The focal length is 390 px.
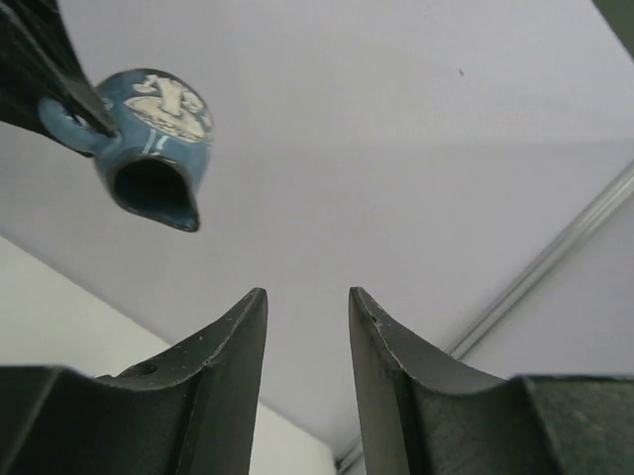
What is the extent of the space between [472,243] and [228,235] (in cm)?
44.6

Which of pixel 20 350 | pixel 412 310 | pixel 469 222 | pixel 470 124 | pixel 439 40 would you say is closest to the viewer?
pixel 20 350

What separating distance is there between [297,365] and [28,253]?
1.685ft

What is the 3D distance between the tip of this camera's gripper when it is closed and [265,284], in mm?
576

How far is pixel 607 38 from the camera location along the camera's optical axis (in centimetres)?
62.6

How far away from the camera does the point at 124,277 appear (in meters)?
0.684

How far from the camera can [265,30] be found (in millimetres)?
582

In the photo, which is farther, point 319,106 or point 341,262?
point 341,262

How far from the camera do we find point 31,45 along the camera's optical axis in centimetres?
19.9

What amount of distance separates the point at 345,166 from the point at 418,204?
0.149 metres

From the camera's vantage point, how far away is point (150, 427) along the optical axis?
0.049 meters

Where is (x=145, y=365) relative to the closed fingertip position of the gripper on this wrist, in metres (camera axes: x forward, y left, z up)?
(-0.074, 0.030, -0.004)

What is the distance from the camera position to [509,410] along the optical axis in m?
0.037

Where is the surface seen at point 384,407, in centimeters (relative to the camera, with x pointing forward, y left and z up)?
(7.8, -1.4, -3.3)

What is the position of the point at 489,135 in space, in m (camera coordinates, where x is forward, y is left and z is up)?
(0.656, -0.294, 0.180)

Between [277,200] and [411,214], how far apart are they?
0.238 meters

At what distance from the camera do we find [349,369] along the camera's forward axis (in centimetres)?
78.8

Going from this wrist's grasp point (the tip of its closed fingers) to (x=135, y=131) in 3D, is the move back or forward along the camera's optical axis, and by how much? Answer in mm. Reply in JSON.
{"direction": "forward", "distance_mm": 96}

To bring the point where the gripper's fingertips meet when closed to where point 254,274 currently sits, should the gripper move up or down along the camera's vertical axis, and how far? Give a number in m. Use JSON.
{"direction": "down", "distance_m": 0.041}

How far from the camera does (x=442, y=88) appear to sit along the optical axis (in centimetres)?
62.5

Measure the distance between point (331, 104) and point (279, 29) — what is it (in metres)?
0.134

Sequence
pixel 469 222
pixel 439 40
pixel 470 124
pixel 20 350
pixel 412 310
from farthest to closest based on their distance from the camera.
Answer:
pixel 412 310, pixel 469 222, pixel 470 124, pixel 439 40, pixel 20 350

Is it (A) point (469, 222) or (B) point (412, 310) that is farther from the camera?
(B) point (412, 310)

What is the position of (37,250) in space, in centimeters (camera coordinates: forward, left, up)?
(65.3, 47.6, -1.7)

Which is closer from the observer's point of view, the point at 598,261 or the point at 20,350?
the point at 20,350

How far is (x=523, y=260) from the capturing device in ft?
2.425

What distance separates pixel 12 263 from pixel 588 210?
0.983 meters
